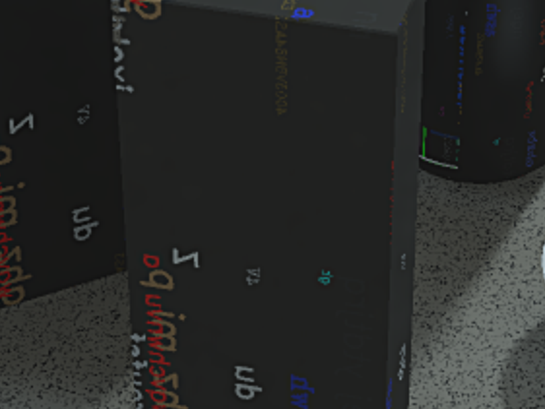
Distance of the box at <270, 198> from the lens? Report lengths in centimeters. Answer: 66.8
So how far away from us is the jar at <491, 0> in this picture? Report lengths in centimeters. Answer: 81.9
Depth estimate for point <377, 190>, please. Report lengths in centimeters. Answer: 65.4
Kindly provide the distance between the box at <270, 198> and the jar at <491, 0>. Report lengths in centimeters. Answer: 19.4
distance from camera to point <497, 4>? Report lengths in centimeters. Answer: 82.0
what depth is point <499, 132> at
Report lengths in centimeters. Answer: 85.6
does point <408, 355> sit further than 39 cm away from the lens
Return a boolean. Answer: True
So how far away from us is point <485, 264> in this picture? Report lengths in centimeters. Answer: 83.0
